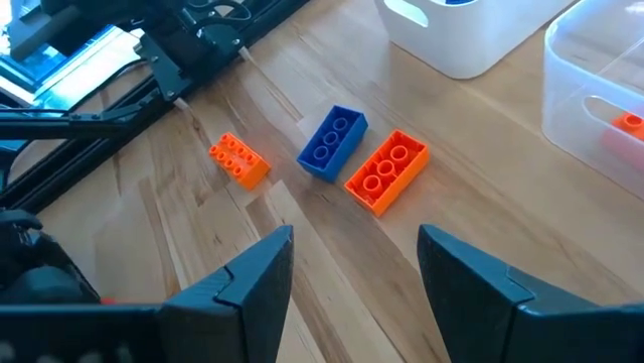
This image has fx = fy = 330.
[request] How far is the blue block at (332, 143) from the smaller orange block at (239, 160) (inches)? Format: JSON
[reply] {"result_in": 4}
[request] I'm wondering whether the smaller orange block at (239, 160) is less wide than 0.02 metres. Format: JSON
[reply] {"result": false}
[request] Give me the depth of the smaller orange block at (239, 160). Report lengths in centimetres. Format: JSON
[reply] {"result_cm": 32}
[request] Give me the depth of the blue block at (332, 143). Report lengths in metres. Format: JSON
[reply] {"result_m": 0.28}
